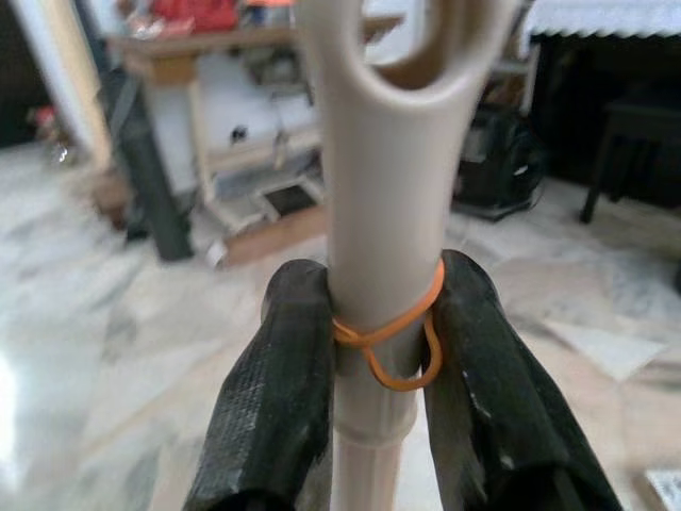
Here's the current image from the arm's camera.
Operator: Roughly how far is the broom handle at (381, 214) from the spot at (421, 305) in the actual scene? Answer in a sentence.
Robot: The segment joining the broom handle at (381, 214) and the spot at (421, 305) has a length of 2 centimetres.
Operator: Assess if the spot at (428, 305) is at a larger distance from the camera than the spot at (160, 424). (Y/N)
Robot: N
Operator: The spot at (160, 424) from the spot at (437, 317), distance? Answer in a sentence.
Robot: The Euclidean distance from the spot at (160, 424) to the spot at (437, 317) measures 107 centimetres.
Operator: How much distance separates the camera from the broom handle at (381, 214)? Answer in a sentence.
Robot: The broom handle at (381, 214) is at a depth of 7 centimetres.
